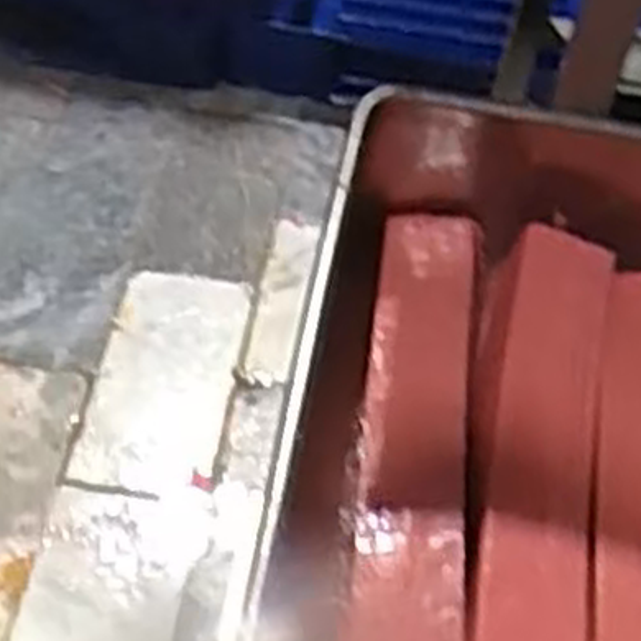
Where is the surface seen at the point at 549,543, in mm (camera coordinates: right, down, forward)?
(188, 183, 1100)

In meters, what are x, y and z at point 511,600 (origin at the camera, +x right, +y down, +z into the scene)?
(0.152, 0.223, 1.063)

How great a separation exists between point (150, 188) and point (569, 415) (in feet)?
3.754

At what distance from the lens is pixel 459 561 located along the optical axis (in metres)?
1.084

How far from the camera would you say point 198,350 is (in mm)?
1916

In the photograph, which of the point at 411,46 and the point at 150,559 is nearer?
the point at 150,559

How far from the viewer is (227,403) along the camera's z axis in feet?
6.157

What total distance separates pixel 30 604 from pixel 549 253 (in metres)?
0.792

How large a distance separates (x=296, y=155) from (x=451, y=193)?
95.3 cm

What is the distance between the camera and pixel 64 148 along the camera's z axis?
2.265 metres

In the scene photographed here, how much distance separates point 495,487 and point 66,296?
1.040m

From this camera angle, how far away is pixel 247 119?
2390 millimetres

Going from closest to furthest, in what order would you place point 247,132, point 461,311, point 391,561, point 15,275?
1. point 391,561
2. point 461,311
3. point 15,275
4. point 247,132

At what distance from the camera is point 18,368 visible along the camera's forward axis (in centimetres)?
186.4

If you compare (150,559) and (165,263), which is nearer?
(150,559)

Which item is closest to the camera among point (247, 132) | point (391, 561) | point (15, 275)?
point (391, 561)

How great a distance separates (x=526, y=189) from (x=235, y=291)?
0.783 metres

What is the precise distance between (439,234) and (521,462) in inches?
11.92

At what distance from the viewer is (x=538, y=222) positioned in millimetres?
1356

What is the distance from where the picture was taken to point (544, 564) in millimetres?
1088

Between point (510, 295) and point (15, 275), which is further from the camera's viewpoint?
point (15, 275)

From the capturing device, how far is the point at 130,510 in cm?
175.0

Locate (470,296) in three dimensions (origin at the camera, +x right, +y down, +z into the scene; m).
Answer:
(0.149, -0.024, 1.318)
